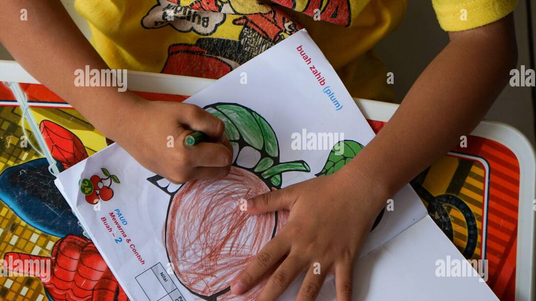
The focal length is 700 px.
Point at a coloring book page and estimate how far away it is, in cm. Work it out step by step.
Position in the image: (207, 215)
Endpoints: (114, 271), (350, 99)
Span in the image = √((350 - 114)² + (271 - 99)²) = 292 px
Physical span ≈ 24.0 cm
Distance from the camera = focal length · physical span / span in the image = 700 · 24.0 / 292 = 57.5 cm
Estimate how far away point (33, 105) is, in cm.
58.6
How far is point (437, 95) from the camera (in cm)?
58.6
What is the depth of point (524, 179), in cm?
58.5
